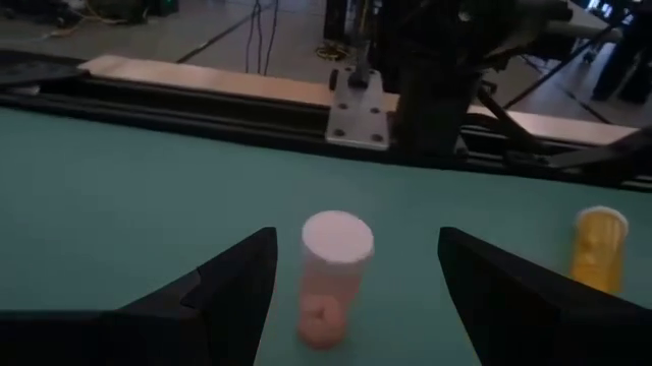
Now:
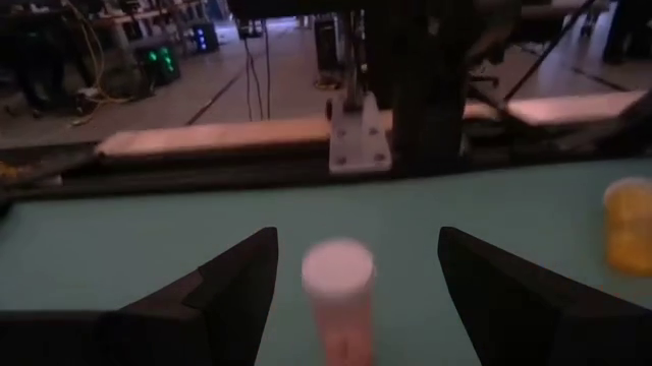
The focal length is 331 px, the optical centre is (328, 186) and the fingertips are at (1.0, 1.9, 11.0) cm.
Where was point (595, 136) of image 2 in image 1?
[582, 161]
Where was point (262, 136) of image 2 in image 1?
[259, 91]
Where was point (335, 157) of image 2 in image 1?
[333, 128]
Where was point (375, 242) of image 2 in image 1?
[363, 217]
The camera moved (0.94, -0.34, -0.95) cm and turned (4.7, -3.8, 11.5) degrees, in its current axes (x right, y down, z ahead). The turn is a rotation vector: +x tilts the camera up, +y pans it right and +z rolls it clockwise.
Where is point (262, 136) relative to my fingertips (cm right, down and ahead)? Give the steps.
Same point in image 1: (259, 91)
Lens distortion: small
With the camera's turn undone = (259, 91) rotated by (-4.7, 3.8, -11.5) degrees = (268, 134)
Disparity in x = 268 - 262 = 6 px, too small to triangulate
Estimated depth ≈ 33.5 cm
Right of the camera = (x - centre x) × depth / focal length = (262 - 328) × 33.5 / 331 = -6.7 cm
Down from the camera = (y - centre y) × depth / focal length = (136 - 186) × 33.5 / 331 = -5.1 cm
From the fingertips = (right, down, depth) - fingertips = (-6.7, -5.1, 33.5) - (1.0, 1.9, 11.0) = (-7.7, -7.0, 22.5) cm
Between the fingers? no
